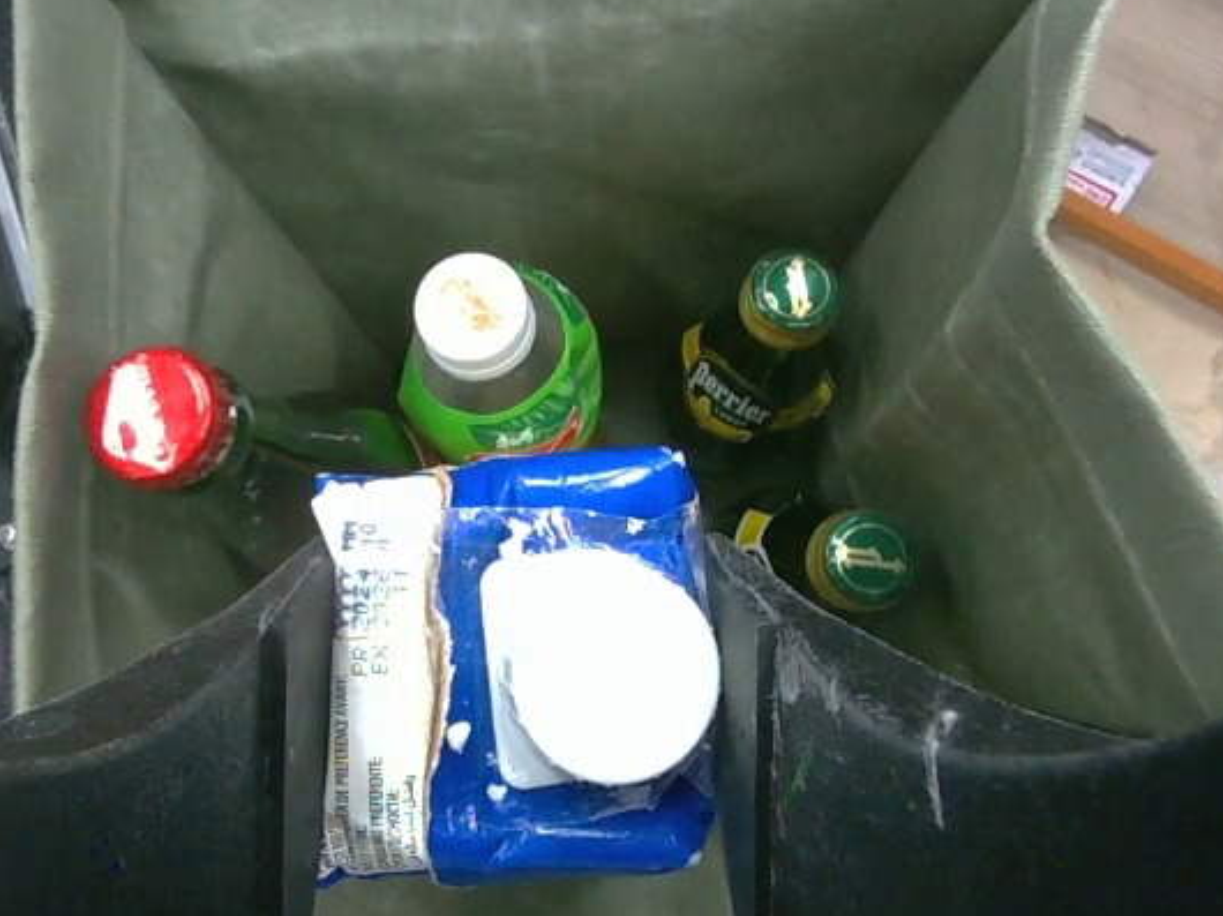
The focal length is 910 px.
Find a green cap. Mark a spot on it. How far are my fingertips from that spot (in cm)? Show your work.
Where the fingertips would meet: at (522, 551), depth ≈ 15.0 cm
Green cap: at (861, 559), depth ≈ 24.8 cm
Ahead = object depth - fingertip depth = 24.8 - 15.0 = 9.8 cm
Right of the fingertips ≈ 9.2 cm
Down from the fingertips ≈ 1.3 cm
Distance = √(ahead² + right² + down²) = √(9.8² + 9.2² + 1.3²) = 13.5 cm
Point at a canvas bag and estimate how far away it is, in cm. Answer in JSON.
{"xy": [291, 98], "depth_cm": 23.9}
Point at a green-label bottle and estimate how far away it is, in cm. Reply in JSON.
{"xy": [753, 363], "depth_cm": 30.1}
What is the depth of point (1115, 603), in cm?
18.3
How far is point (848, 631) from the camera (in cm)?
10.1
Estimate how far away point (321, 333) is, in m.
0.326
